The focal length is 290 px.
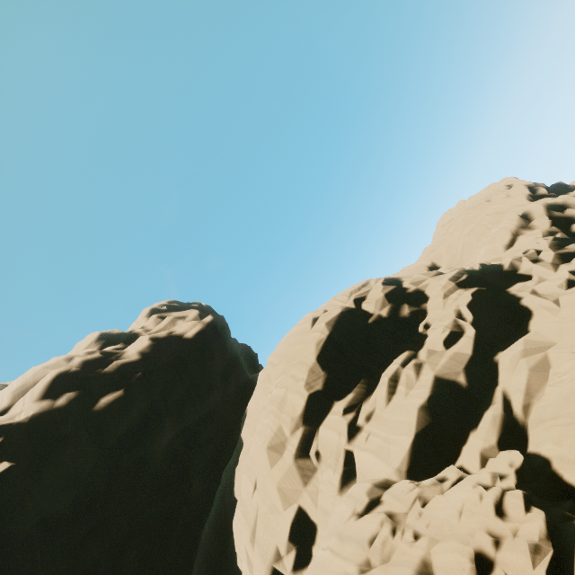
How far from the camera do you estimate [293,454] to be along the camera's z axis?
479 inches

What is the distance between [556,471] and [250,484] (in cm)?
1117

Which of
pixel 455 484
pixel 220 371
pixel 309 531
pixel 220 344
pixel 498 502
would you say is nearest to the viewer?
pixel 498 502

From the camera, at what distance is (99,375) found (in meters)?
24.8

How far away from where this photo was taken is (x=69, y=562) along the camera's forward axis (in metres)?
15.9

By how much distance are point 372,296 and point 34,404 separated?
2624 cm

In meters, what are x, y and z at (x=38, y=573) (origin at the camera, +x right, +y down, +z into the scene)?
(-13.03, 14.96, 15.03)

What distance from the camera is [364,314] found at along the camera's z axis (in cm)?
1795

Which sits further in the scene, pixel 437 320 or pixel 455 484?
pixel 437 320

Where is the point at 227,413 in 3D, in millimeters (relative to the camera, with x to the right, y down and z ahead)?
(-5757, 12163, 27703)

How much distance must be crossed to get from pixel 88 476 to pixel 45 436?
3.99 m

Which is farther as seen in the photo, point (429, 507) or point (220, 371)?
point (220, 371)

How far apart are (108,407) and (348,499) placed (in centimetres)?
2028

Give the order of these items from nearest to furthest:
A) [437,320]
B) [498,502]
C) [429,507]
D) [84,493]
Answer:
[498,502] < [429,507] < [437,320] < [84,493]

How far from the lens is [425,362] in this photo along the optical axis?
1328cm

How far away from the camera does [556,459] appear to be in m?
7.92

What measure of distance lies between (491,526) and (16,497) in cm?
2387

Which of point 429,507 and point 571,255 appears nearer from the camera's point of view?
point 429,507

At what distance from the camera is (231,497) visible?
16422 mm

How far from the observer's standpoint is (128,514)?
1888cm

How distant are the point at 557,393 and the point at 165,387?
25.8 m

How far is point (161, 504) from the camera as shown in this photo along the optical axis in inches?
784

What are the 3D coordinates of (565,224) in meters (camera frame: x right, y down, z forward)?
(21.08, -4.80, 21.80)
